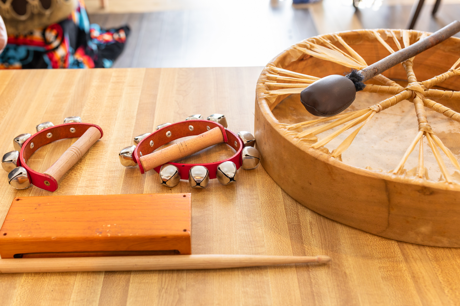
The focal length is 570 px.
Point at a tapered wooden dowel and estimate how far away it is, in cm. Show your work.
Position in the image: (182, 148)
Edges: (141, 164), (222, 133)
Apparent span = sqrt((222 - 141)**2 + (164 - 133)**2) = 87 px
Actual span ~ 10.5 cm
Depth = focal length * actual span / apparent span = 570 * 10.5 / 87 = 68.8 cm
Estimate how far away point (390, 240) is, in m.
0.638
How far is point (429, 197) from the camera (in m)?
0.581
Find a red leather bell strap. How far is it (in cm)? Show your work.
Position in the image: (185, 132)
Edges: (138, 144), (242, 144)
Apparent span = 242 - 138 = 104 px
Actual span ~ 13.4 cm
Depth = focal length * actual span / apparent span = 570 * 13.4 / 104 = 73.4 cm
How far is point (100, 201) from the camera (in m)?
0.629
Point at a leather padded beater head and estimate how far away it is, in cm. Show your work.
Position in the image: (329, 95)
Edges: (302, 103), (361, 83)
Apparent span = sqrt((361 - 302)**2 + (103 - 83)**2) = 62 px
Actual span ~ 7.0 cm
Depth = focal length * actual span / apparent span = 570 * 7.0 / 62 = 64.4 cm
